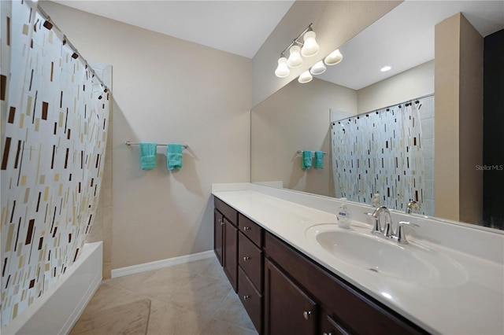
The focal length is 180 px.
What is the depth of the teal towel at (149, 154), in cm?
186.0
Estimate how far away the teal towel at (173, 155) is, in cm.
196.2
